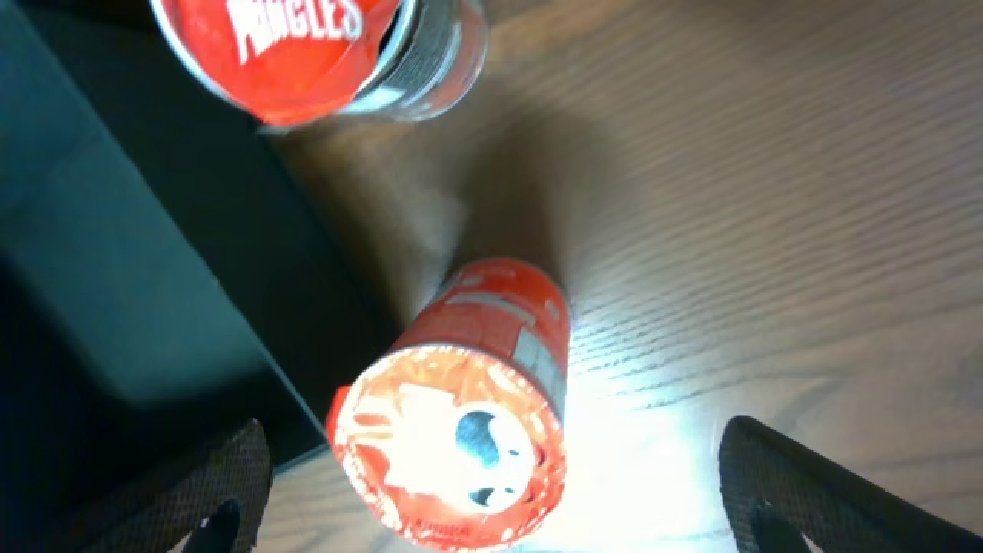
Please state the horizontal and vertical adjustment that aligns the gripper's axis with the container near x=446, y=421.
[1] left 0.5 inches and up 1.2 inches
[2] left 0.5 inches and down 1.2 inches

[2]

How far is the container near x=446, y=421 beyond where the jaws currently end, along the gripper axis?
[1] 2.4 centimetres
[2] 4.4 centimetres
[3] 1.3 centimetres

[2]

